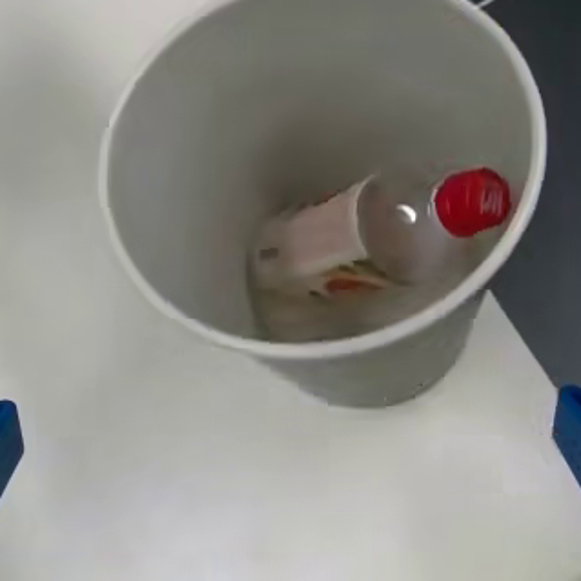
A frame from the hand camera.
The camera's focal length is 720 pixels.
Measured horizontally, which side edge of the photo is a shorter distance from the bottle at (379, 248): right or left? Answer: Right
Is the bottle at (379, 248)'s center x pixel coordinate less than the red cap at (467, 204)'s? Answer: Yes
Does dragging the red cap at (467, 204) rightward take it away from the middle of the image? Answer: Yes
